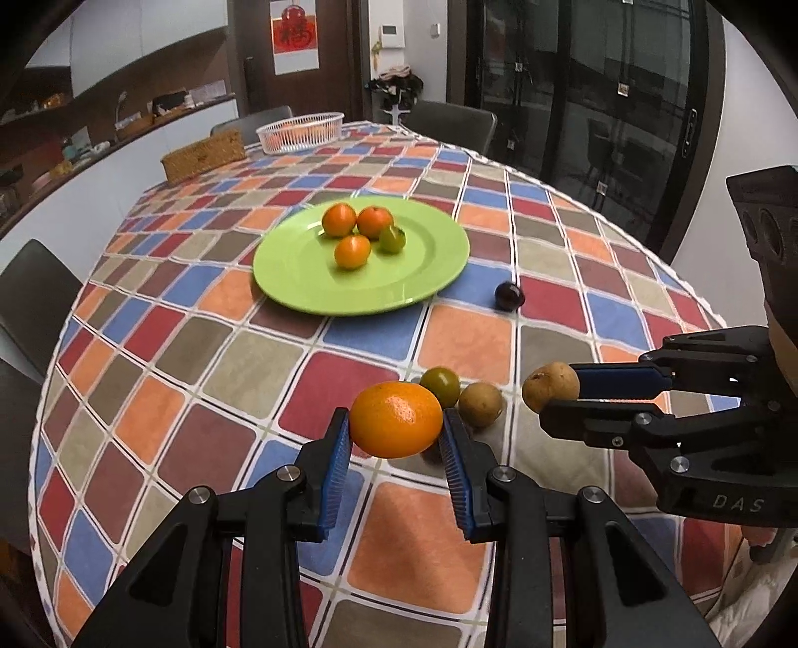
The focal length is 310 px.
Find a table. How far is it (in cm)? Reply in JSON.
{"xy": [199, 359], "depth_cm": 22.5}
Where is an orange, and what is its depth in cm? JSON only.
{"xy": [396, 418], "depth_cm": 10.5}
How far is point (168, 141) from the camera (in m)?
1.121
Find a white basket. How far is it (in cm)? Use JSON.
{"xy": [299, 130], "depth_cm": 65.7}
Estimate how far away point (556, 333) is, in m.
0.239
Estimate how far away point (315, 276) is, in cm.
28.4
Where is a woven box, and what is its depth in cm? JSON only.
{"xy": [203, 158], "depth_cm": 64.1}
